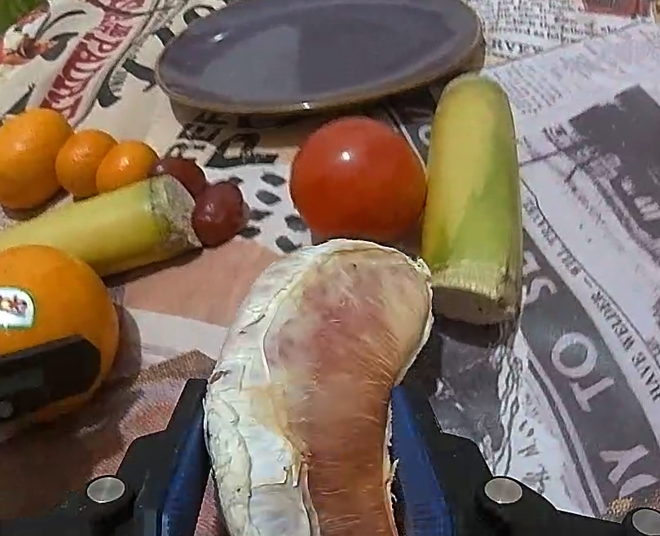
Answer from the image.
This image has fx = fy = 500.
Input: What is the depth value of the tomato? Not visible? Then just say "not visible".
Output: 16.6 centimetres
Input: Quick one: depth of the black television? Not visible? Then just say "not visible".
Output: not visible
